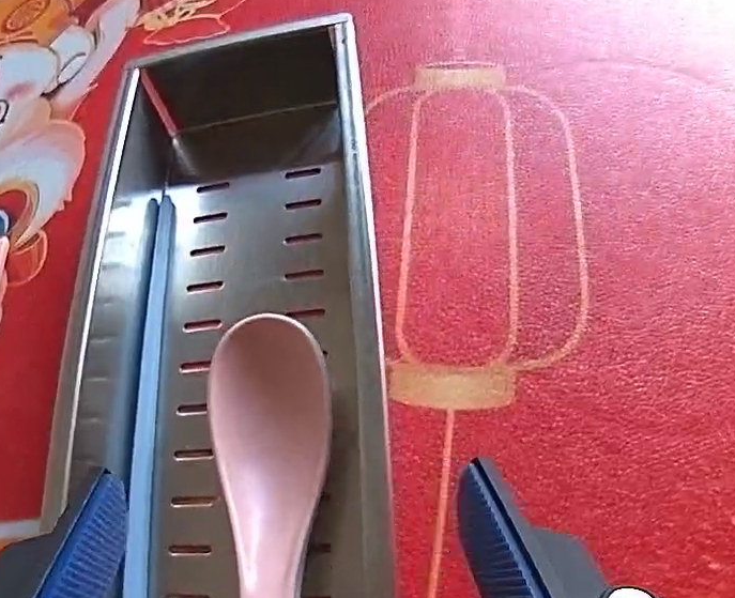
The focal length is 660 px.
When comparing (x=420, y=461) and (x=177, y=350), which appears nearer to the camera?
(x=420, y=461)

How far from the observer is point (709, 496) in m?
0.17

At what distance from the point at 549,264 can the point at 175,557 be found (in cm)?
15.6

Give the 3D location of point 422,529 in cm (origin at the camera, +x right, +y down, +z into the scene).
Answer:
(1.7, 6.7, 18.5)

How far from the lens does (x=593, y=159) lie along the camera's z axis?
242mm

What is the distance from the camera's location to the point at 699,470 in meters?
0.18

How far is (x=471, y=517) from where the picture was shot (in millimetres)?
109

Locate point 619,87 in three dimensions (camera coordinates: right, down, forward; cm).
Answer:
(11.0, -9.0, 25.9)

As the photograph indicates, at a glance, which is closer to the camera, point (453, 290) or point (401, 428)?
point (401, 428)

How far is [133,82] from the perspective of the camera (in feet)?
0.80

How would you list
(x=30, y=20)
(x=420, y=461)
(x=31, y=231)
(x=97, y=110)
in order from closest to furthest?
(x=420, y=461)
(x=31, y=231)
(x=97, y=110)
(x=30, y=20)

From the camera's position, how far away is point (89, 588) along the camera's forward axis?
9.0cm

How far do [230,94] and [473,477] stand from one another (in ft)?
0.69

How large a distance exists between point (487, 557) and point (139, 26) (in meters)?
0.34

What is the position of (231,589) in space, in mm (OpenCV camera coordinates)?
(-39, 87, 181)

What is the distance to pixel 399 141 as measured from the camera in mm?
259

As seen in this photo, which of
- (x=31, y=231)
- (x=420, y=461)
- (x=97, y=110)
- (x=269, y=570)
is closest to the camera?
(x=269, y=570)

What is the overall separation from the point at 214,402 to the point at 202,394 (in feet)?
0.09

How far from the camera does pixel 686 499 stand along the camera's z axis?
0.18 m

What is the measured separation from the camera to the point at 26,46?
0.35m

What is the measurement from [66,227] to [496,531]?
0.23m

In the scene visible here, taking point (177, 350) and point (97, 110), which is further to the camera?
point (97, 110)

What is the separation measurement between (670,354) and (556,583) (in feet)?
0.45
